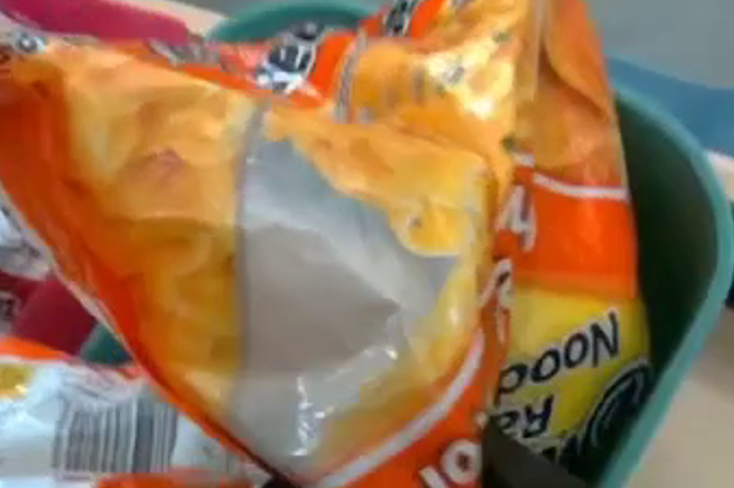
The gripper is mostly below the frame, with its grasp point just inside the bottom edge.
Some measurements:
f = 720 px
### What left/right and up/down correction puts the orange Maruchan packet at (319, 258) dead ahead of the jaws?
Left: 1.4 cm, up: 3.7 cm

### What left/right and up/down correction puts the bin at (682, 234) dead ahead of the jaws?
Right: 5.1 cm, up: 2.8 cm

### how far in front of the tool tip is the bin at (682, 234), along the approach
3.7 cm

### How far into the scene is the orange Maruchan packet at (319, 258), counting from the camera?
7.7 cm

